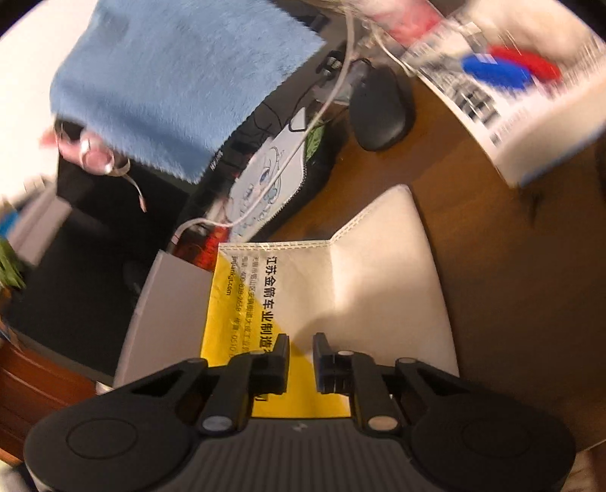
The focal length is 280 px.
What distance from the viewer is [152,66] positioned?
0.295m

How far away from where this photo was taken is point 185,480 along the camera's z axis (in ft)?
0.122

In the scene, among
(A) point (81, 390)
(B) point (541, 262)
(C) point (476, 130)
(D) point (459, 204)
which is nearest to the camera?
(B) point (541, 262)

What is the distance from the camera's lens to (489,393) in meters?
0.061

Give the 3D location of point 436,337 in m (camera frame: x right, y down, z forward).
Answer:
(0.062, 0.029, 0.118)

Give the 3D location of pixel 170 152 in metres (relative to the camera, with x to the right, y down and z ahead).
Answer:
(-0.211, -0.197, 0.387)

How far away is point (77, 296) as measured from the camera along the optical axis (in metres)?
0.475

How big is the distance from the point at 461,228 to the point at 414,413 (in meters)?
0.101

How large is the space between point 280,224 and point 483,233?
9.44 inches

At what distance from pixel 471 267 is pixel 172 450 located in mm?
133

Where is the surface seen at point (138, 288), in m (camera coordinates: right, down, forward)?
(-0.354, 0.028, 0.535)

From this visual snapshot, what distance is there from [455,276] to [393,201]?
74mm

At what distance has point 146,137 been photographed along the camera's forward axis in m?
0.363

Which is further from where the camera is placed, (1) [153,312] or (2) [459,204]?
(1) [153,312]

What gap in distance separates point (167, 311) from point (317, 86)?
15.74 inches

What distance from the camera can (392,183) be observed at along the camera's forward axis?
0.189 meters

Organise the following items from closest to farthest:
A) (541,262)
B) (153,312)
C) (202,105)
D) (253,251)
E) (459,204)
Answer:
(541,262), (459,204), (253,251), (153,312), (202,105)

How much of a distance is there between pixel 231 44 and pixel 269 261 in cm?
34.6

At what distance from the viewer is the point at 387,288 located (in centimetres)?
15.6

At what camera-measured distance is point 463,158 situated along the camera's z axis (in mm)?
138

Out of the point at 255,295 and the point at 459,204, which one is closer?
the point at 459,204

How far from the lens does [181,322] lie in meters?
0.328
